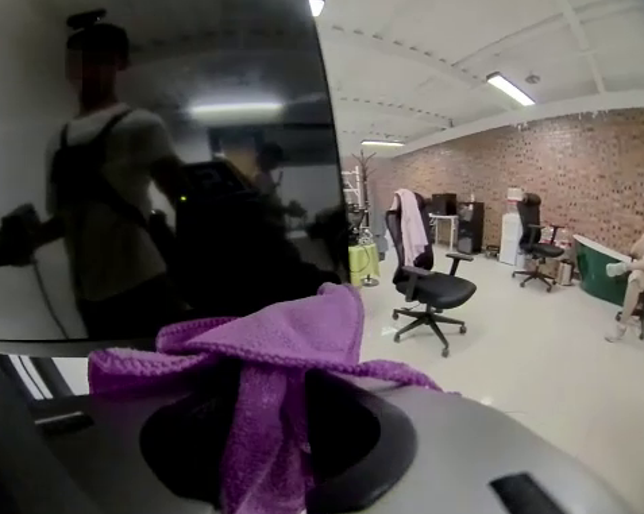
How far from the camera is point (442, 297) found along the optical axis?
4.079 ft

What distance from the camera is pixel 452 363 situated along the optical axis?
1.277 metres

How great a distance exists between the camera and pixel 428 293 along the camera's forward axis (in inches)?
51.92

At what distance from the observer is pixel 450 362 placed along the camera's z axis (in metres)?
1.290

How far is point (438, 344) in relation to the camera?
149.2 centimetres

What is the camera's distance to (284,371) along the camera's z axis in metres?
0.084

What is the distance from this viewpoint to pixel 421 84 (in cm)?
292.8

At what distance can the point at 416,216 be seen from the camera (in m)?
1.784

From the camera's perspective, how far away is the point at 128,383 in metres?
0.052
